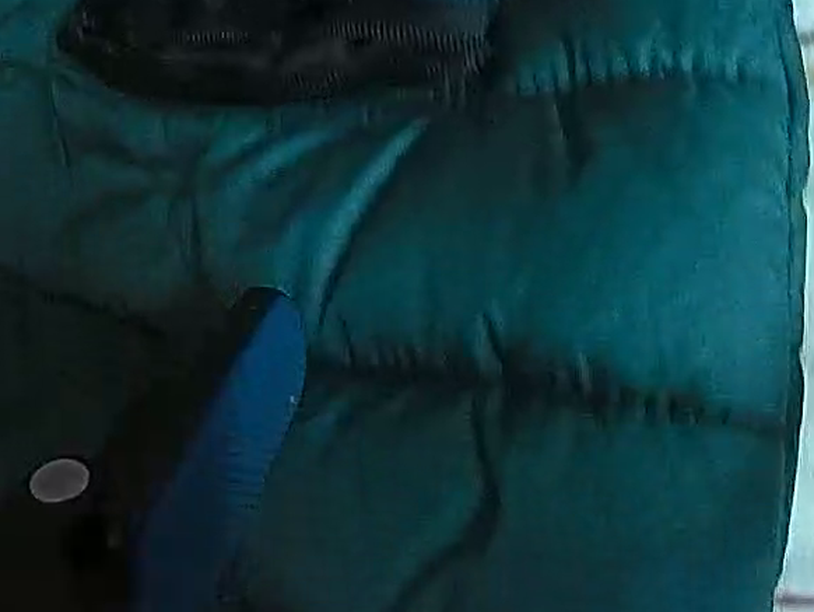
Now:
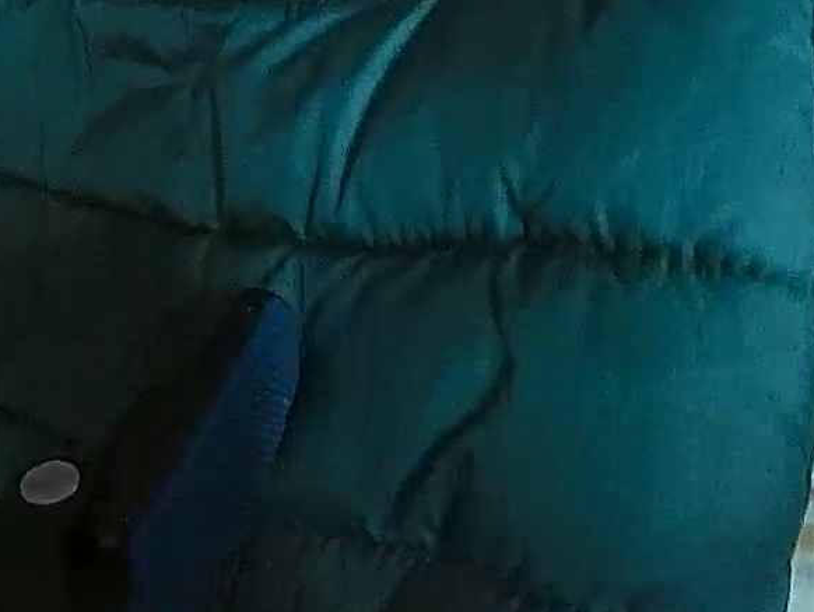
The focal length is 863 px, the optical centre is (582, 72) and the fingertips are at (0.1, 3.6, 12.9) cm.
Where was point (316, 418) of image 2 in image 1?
[302, 531]
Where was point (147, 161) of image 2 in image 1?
[126, 262]
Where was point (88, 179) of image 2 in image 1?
[66, 274]
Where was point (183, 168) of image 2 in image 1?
[163, 273]
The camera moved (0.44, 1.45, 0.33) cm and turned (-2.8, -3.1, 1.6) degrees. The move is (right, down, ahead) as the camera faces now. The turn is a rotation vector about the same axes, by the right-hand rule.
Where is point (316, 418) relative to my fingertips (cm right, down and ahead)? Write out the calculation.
Same point in image 1: (302, 531)
Lens distortion: too large to triangulate
Depth ≈ 11.0 cm
Right of the camera ≈ -3.7 cm
Down from the camera ≈ 4.8 cm
Offset = (right, down, depth) − fingertips = (-3.7, 4.8, 11.0) − (0.1, 3.6, 12.9) = (-3.8, 1.2, -1.9) cm
Between the fingers? maybe
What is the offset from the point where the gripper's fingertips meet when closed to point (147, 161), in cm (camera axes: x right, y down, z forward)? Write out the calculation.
Same point in image 1: (126, 262)
Lens distortion: too large to triangulate
Depth ≈ 14.1 cm
Right of the camera ≈ -7.8 cm
Down from the camera ≈ 1.6 cm
Offset = (right, down, depth) − fingertips = (-7.8, 1.6, 14.1) − (0.1, 3.6, 12.9) = (-7.9, -2.0, 1.2) cm
Between the fingers? no
